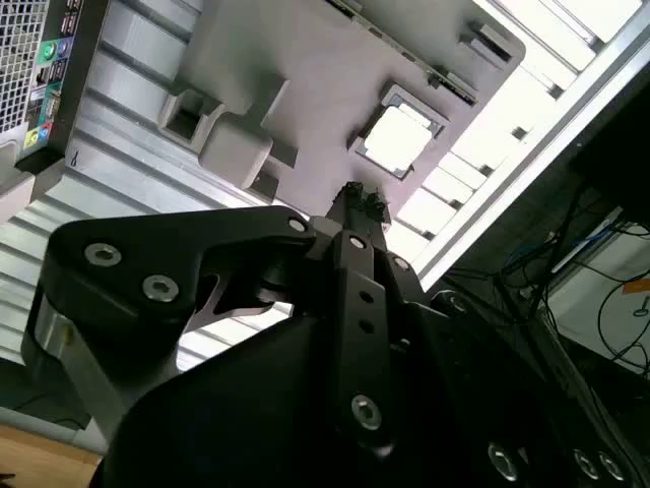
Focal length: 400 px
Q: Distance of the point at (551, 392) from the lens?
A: Roughly 9.6 centimetres.
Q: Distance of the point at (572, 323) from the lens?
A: Roughly 138.9 centimetres.
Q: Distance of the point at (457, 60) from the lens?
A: Roughly 30.0 centimetres.
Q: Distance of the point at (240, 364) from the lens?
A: Roughly 7.0 centimetres.
